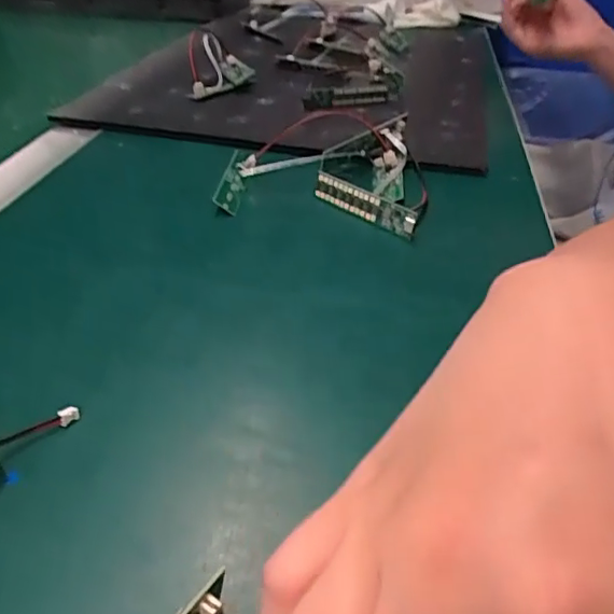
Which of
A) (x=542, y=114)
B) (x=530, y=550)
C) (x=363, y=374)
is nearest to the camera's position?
(x=530, y=550)

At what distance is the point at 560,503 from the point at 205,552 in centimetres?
12.7

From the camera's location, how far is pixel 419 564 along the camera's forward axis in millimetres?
127

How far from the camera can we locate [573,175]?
75.6 centimetres

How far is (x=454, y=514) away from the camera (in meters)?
0.132

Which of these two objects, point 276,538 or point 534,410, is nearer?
point 534,410

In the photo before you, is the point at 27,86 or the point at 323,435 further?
the point at 27,86

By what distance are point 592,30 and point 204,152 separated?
17.90 inches

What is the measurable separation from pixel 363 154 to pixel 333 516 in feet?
1.156

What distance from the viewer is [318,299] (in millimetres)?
325

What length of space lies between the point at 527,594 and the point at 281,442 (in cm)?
14.0

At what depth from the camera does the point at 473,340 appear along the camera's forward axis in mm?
183

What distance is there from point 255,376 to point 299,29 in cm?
66.2

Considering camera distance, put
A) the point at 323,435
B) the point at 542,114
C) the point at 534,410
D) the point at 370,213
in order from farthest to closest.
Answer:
the point at 542,114, the point at 370,213, the point at 323,435, the point at 534,410

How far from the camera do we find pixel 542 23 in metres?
0.670

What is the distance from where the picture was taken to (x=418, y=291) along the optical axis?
0.340m

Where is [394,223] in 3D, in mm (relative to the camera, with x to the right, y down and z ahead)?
(55, -52, 385)

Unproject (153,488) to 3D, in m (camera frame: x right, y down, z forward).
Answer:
(-0.057, 0.067, 0.228)

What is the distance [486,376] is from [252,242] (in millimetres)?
225

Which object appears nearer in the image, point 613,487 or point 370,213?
point 613,487

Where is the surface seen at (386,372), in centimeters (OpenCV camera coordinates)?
(3.7, 3.0, 28.8)

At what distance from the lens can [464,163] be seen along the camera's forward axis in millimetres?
478

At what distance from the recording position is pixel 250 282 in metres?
0.333
